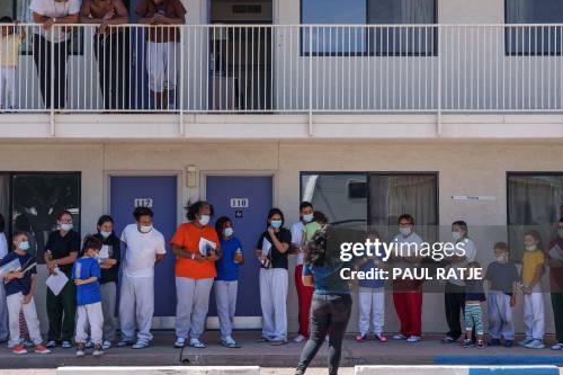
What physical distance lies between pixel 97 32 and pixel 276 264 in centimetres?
419

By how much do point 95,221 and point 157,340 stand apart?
2.10 meters

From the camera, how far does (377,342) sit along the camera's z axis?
1372 centimetres

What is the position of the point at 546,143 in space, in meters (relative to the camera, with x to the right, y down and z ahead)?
(4.06, -0.67, 14.64)

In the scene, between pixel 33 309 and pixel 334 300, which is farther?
pixel 33 309

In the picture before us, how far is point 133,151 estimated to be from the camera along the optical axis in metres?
14.5

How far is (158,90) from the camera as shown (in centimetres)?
1378

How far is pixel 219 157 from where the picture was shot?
14546 millimetres

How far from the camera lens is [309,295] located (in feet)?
45.2

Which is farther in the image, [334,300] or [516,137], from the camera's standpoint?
[516,137]

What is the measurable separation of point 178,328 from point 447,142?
496 centimetres

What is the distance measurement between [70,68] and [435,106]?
18.2ft

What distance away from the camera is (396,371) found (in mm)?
11154

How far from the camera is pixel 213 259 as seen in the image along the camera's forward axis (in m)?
13.1

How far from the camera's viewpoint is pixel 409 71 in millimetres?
14614

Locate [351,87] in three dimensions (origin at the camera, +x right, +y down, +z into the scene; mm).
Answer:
(1081, -1540, 14639)

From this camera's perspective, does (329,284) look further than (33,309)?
No

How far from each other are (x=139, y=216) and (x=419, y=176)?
14.8ft

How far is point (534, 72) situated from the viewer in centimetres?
1473

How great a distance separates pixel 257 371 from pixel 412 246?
156 inches

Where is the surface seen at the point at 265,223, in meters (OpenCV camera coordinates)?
(-0.25, 0.56, 14.67)
